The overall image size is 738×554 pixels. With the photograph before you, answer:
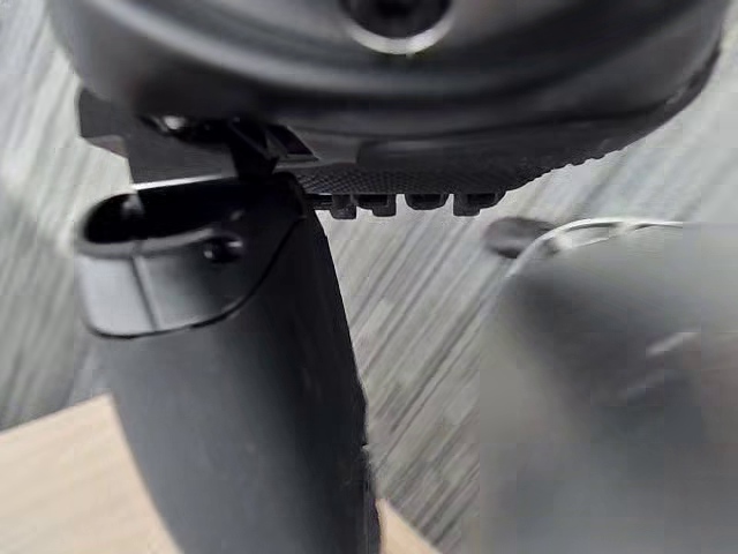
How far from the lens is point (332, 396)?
6.3 cm

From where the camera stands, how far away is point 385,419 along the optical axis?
69.1 centimetres

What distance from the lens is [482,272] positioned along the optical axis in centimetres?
57.2

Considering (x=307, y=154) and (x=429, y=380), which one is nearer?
(x=307, y=154)

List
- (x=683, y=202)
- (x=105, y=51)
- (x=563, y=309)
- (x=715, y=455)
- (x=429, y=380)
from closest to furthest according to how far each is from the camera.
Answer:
(x=105, y=51) → (x=715, y=455) → (x=563, y=309) → (x=683, y=202) → (x=429, y=380)

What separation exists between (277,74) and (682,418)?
0.134 metres

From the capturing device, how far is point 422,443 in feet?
2.189

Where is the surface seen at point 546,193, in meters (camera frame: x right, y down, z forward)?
(0.254, -0.133, 0.523)

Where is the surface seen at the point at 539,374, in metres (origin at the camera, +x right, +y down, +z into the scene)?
(0.057, 0.032, 0.123)

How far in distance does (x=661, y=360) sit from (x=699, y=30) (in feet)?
0.380

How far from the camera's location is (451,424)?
636mm

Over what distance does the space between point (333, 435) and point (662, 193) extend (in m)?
0.588

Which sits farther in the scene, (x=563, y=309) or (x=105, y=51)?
(x=563, y=309)

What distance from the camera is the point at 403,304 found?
2.079ft

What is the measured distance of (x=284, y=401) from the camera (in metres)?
0.053

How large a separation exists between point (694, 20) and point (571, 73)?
16 mm

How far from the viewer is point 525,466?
0.098m

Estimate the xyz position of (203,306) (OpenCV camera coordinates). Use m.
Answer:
(-0.023, 0.003, 0.046)

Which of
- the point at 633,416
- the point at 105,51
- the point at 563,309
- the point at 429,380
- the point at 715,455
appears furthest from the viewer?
the point at 429,380

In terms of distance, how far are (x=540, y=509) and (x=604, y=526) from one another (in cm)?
3.0

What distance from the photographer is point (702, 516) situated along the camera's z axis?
3.22 inches

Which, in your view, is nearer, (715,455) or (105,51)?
(105,51)
